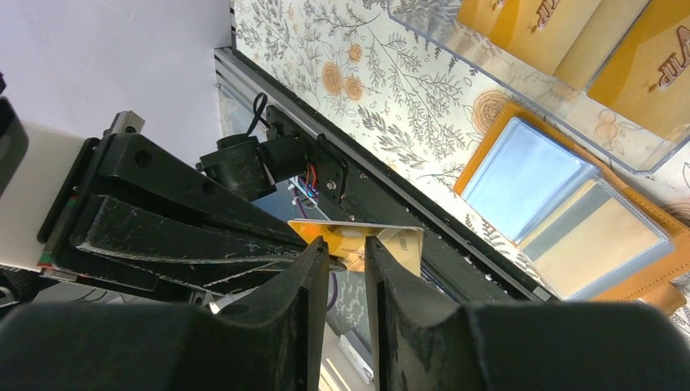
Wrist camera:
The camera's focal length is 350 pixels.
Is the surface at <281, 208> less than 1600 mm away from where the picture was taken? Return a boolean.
true
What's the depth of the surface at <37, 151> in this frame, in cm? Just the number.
13.8
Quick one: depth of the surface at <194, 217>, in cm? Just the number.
16.8
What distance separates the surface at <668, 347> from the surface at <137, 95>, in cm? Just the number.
75.9
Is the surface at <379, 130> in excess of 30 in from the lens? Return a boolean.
false
